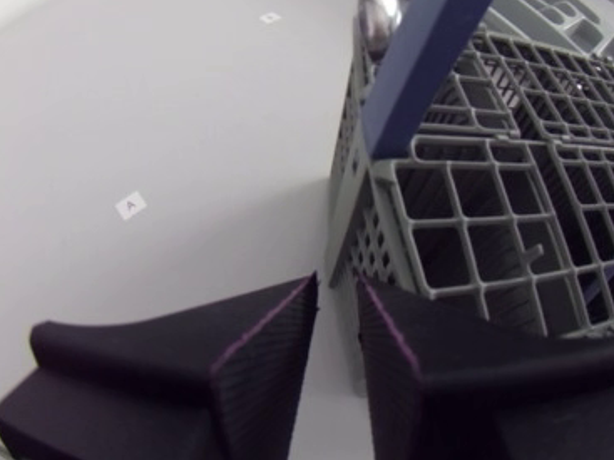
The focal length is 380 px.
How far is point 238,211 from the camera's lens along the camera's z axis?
231mm

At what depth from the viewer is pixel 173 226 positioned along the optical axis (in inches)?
8.77

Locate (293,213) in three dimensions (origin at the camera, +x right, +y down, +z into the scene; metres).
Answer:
(-0.008, -0.010, 0.233)

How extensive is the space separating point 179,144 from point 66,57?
0.618ft

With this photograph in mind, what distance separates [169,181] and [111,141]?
2.55 inches

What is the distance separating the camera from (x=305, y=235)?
227 mm

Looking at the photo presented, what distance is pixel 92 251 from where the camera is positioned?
0.687 feet

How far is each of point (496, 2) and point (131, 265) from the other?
0.458 m

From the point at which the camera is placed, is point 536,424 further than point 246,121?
No

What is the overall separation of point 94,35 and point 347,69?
0.264 m

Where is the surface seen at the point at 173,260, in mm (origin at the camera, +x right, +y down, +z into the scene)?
(-78, 19, 213)

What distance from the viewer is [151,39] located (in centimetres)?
30.7

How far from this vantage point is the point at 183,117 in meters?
0.263

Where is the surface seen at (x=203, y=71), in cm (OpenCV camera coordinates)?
(-9.0, -13.0, 28.9)

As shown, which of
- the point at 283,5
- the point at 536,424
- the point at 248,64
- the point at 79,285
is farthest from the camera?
the point at 283,5

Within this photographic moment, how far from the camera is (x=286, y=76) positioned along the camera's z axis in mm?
293

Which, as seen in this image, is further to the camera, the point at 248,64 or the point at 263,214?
the point at 248,64

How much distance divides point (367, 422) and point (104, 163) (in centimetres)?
23.3

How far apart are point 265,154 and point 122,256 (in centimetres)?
11.6

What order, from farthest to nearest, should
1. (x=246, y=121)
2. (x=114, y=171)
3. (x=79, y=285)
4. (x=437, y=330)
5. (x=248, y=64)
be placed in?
(x=248, y=64) → (x=246, y=121) → (x=114, y=171) → (x=79, y=285) → (x=437, y=330)

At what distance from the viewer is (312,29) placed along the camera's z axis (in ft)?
1.081

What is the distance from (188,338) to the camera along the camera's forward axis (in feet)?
0.181

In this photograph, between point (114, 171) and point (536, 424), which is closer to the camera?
point (536, 424)
